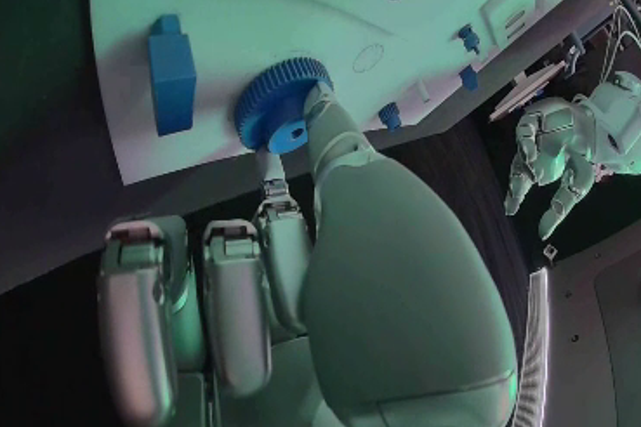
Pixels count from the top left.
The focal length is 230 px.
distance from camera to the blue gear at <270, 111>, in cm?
~11.2cm.
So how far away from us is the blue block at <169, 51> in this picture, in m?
~0.052m.
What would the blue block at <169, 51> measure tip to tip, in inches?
~1.2in.
